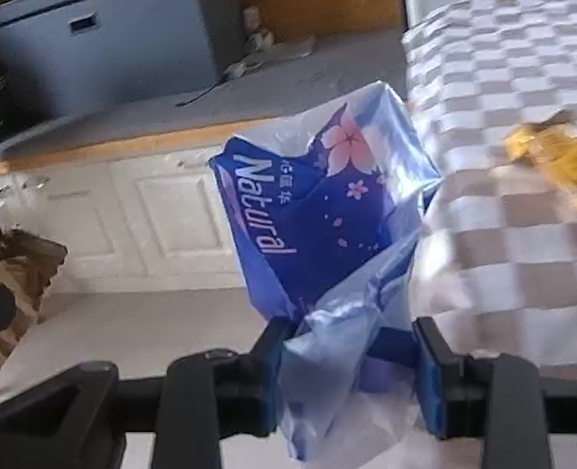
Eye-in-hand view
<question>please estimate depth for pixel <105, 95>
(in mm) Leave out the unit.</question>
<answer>1570</answer>
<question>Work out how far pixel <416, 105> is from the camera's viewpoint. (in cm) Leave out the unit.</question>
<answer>61.3</answer>
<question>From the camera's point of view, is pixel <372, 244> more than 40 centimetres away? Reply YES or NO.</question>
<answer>NO</answer>
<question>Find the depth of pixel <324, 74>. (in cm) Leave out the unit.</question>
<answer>139.9</answer>
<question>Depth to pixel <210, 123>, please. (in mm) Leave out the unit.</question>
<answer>1311</answer>
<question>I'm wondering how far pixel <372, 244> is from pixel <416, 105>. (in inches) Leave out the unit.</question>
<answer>19.4</answer>
